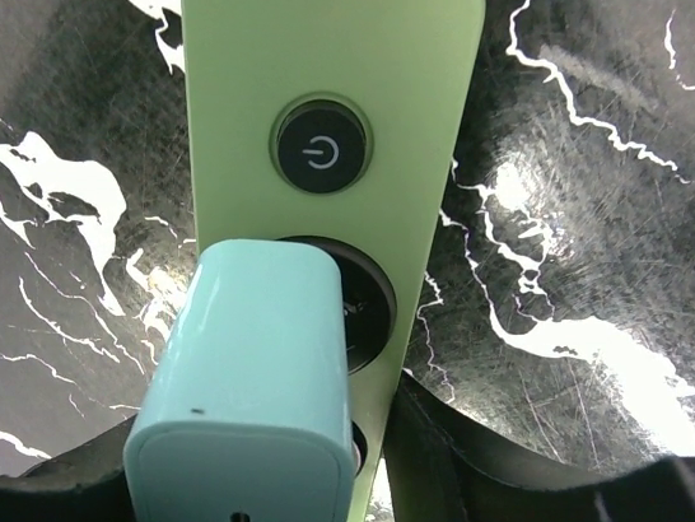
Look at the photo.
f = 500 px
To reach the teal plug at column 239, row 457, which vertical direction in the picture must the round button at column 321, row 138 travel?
down
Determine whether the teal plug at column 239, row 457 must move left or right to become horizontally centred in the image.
right
